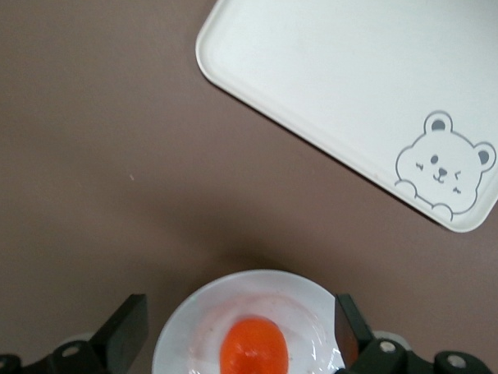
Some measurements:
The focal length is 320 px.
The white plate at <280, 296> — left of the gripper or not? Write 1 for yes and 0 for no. 0
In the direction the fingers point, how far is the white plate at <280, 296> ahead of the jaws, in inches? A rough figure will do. ~7 in.
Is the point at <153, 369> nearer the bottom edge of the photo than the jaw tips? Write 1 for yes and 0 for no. 1.
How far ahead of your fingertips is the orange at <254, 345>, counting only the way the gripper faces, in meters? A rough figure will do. ~0.15 m.
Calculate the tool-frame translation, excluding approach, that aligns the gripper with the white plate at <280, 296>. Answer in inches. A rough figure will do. 1 in to the right / 3 in down.
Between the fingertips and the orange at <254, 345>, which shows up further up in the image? The fingertips.
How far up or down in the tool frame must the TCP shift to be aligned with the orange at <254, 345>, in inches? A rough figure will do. 5 in down.
